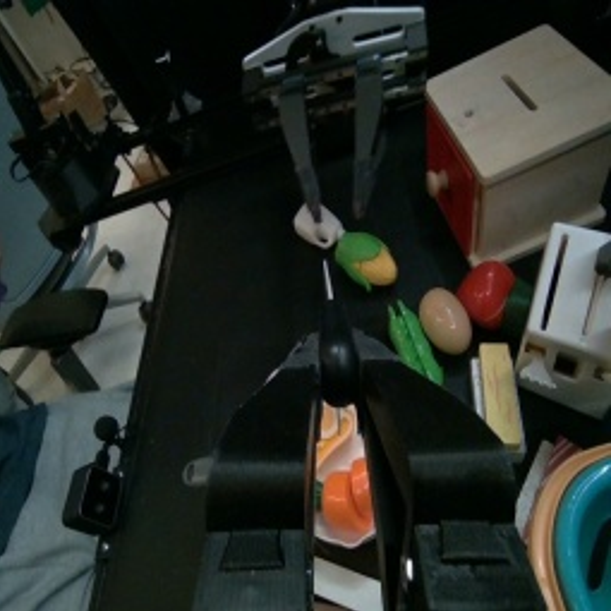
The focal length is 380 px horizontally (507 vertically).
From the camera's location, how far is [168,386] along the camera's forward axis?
1.610 ft

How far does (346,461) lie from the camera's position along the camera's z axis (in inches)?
13.66

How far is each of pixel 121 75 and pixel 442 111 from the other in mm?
604

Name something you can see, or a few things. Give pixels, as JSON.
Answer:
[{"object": "handle", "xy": [339, 365]}]

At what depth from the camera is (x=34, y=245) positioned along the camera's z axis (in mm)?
1223

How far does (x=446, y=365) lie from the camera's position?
1.331 feet

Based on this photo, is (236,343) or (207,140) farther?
(207,140)

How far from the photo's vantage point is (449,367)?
404 mm

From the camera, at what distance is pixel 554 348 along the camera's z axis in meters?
0.29

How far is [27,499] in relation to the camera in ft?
2.02

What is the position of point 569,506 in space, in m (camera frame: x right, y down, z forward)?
(0.146, 0.084, 0.206)

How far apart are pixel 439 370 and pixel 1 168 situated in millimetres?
1331

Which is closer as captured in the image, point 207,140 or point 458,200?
point 458,200

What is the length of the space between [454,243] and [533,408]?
0.607 feet

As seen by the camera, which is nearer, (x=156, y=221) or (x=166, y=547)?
(x=166, y=547)

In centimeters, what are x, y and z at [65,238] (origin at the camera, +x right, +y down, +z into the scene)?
(-49.4, -10.4, 76.9)

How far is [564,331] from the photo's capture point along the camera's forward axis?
0.28m

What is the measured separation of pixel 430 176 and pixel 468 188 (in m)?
0.08
